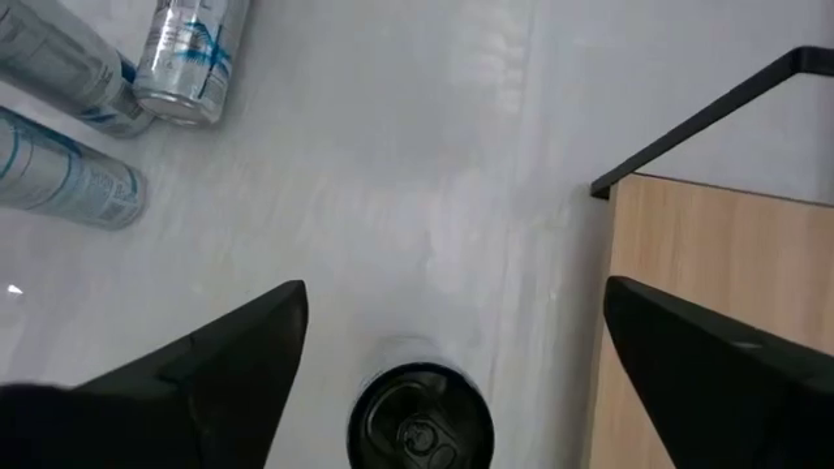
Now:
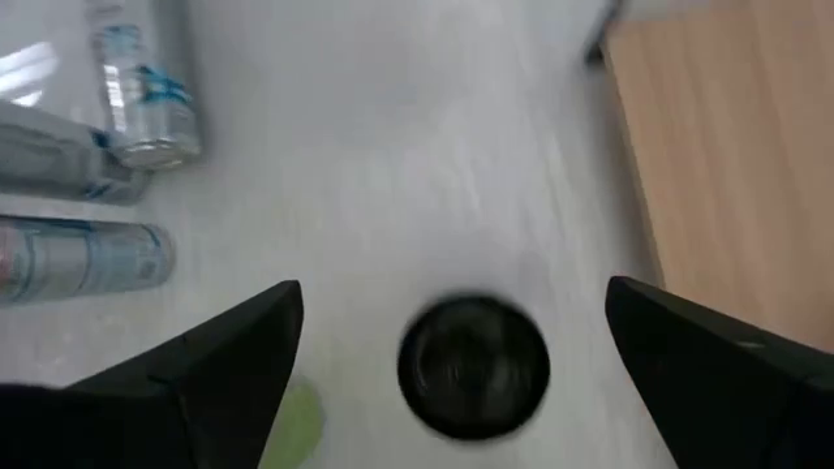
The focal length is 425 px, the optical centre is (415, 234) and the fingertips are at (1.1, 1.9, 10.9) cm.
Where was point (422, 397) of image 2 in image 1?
[362, 442]
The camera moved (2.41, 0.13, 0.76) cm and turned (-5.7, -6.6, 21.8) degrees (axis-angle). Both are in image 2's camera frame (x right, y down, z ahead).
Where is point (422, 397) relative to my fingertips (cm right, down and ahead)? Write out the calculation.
Same point in image 1: (362, 442)
Lens distortion: small
Without the rotation = (362, 442) rotated by (5.7, 6.6, -21.8) degrees = (481, 389)
Disparity in x = 481 - 422 = 59 px
Pixels from centre = 481 - 415 = 66 px
Depth = (focal length × move right - pixels from centre × move ahead) / disparity = (425 × 2.41 - 66 × 0.76) / 59 = (1024.25 - 50.16) / 59 = 974.09 / 59 = 16.5 cm
Right of the camera = (x - centre x) × depth / focal length = (422 - 415) × 16.5 / 425 = 0.3 cm
Down from the camera = (y - centre y) × depth / focal length = (397 - 234) × 16.5 / 425 = 6.3 cm
Offset = (right, down, depth) - fingertips = (0.3, 6.3, 16.5) - (1.1, 1.9, 10.9) = (-0.8, 4.4, 5.6) cm
If I closed now, would that point be between the fingertips? no
